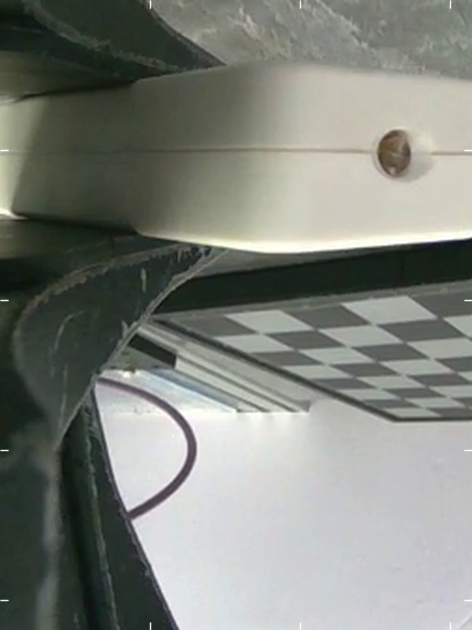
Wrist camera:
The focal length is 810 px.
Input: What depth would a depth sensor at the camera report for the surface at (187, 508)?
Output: 32.8 inches
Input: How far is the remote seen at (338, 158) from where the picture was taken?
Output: 3.4 inches
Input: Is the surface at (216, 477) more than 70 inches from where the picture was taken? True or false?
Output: false
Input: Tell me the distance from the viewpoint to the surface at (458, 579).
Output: 27.0 inches
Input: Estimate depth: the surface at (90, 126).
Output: 4.3 inches
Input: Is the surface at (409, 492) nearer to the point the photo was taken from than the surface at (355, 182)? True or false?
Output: false
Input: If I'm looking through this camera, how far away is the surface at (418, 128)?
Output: 3.5 inches
